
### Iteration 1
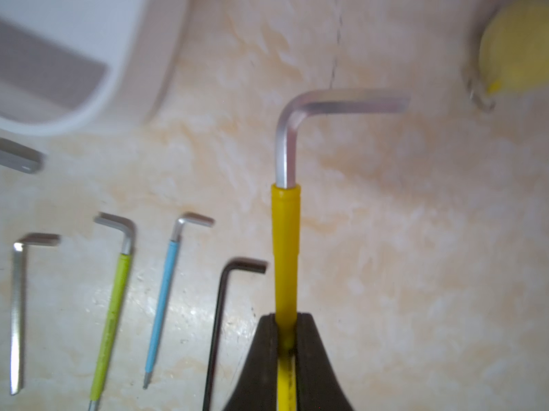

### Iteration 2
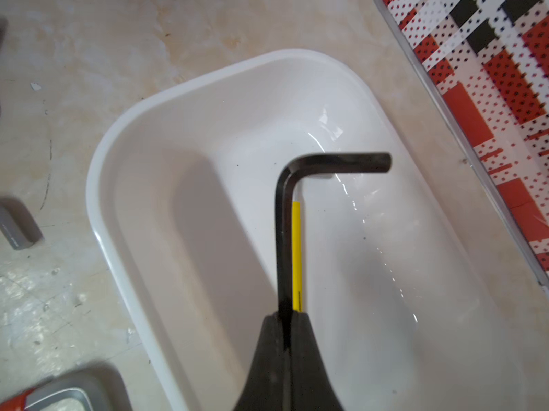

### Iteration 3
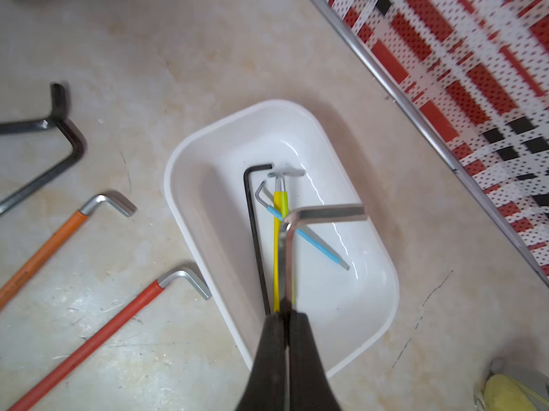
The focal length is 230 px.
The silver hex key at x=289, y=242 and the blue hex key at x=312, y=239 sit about 20.5 cm from each other.
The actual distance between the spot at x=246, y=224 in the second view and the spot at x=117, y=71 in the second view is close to 15.7 cm.
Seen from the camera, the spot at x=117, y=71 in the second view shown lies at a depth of 19.1 cm.
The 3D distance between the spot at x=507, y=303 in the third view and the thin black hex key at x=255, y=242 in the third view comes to 38.0 cm.
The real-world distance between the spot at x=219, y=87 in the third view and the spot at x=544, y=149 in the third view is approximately 41.6 cm.
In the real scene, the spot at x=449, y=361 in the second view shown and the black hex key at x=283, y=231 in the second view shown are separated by 21.2 cm, point to point.
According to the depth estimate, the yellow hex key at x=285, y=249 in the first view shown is 7.3 cm from the camera.
